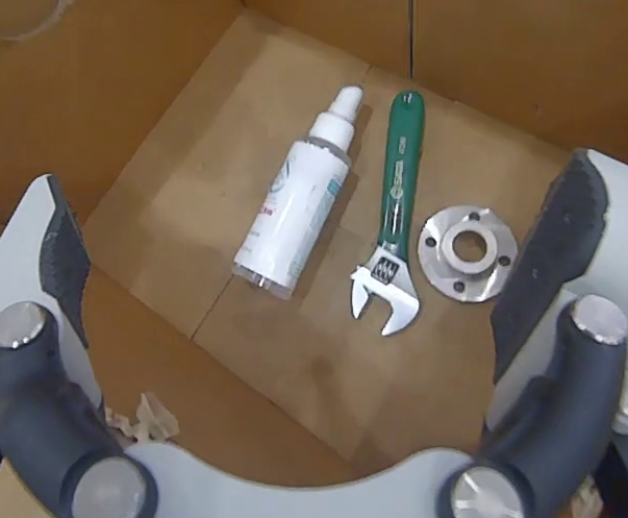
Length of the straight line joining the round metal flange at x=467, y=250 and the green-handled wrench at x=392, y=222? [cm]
4.6 cm.
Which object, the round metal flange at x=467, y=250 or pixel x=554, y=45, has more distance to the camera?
The round metal flange at x=467, y=250.
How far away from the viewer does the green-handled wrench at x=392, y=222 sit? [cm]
30.5 cm.
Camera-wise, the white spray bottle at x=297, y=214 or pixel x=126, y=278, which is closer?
The white spray bottle at x=297, y=214.
